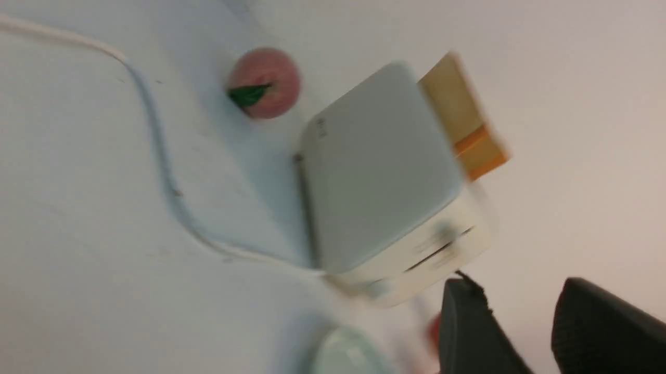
The camera is separated from the spot at (520, 285) by 1059 mm.
The distance between the camera and the spot at (612, 118) comes out to 833 mm.
Comparing the spot at (453, 338) with the spot at (443, 50), the object at greater depth is the spot at (443, 50).
Along the camera's viewing axis, the spot at (285, 109) is 534 mm out.
Between the spot at (297, 31) and the spot at (81, 349), the one that lies farther from the camera is the spot at (297, 31).
As the crow flies, the spot at (453, 338) to the spot at (520, 285) is 1054 mm.
The distance from the spot at (285, 109) to the spot at (81, 349) is 360 mm.
The spot at (612, 118) and the spot at (443, 50) sit about 335 mm from each other.
